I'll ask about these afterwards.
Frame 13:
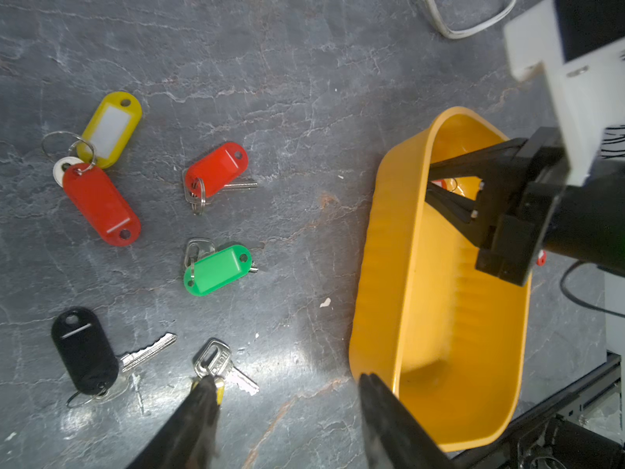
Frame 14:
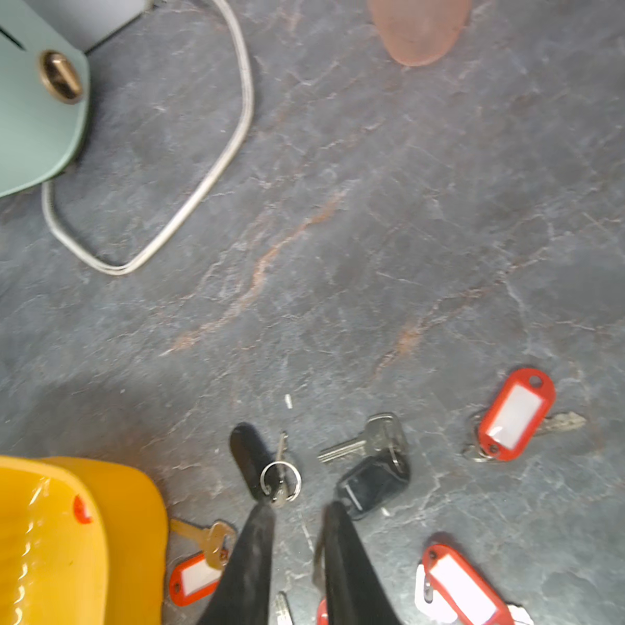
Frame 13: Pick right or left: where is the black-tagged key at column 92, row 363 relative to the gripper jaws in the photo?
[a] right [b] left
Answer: b
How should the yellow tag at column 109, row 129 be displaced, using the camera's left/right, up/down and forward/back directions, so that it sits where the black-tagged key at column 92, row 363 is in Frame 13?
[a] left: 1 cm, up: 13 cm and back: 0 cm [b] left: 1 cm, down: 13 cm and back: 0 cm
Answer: b
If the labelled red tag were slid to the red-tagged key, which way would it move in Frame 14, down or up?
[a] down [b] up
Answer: b
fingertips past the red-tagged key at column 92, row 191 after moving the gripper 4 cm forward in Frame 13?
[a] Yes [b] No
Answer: b
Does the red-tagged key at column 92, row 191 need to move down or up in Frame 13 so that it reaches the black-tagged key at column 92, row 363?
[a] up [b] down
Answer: b
